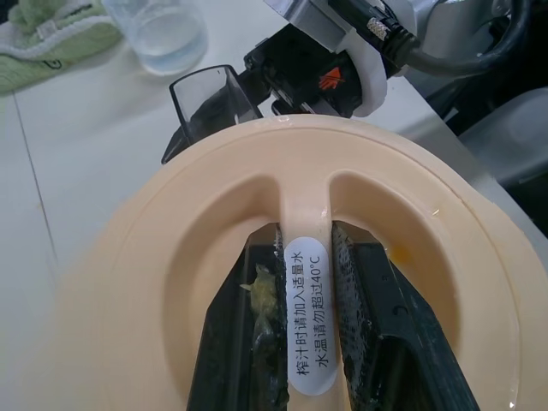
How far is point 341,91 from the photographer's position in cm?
18.0

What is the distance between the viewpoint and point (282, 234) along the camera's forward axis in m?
0.094

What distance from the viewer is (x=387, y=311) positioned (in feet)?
0.205

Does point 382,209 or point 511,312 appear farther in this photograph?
point 382,209

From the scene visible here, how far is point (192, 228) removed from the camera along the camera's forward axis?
4.02 inches

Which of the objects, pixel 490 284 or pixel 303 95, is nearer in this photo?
pixel 490 284

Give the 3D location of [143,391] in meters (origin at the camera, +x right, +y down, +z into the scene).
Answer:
(-0.032, 0.046, 0.082)

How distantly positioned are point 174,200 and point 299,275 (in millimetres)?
45

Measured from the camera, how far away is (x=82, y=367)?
8.1 centimetres

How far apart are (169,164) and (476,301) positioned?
97 mm

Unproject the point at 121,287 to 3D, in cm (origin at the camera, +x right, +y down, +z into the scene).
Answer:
(-4.1, 2.2, 9.0)

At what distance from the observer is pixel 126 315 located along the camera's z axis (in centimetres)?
8.7

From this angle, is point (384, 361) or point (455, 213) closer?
point (384, 361)

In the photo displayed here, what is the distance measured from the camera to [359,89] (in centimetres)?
18.4

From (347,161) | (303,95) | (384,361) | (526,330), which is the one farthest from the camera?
(303,95)

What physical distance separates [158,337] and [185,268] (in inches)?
0.85

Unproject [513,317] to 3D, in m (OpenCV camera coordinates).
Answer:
(0.061, 0.028, 0.085)

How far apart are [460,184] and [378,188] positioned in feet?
0.082

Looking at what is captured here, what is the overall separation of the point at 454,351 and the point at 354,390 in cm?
3.1

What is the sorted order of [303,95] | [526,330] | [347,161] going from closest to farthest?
[526,330] < [347,161] < [303,95]

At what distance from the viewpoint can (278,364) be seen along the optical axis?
0.063 meters

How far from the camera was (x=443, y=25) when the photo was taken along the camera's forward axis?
0.200 metres

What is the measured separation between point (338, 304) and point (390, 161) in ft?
0.172
